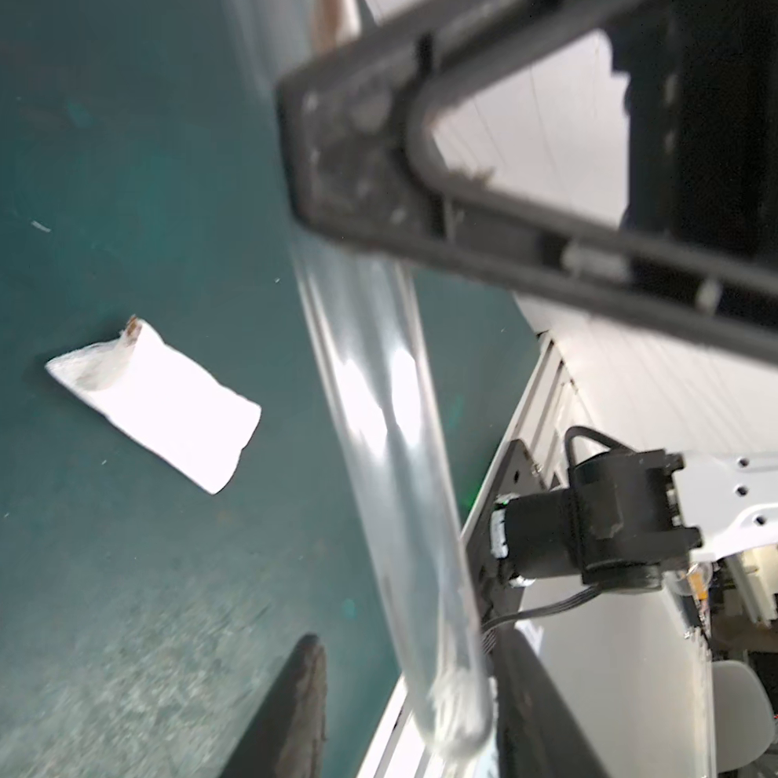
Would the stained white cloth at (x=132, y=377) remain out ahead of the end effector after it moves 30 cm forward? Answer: no
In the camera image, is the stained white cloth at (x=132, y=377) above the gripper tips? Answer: Yes.
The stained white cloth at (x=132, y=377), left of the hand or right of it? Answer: Looks like left.
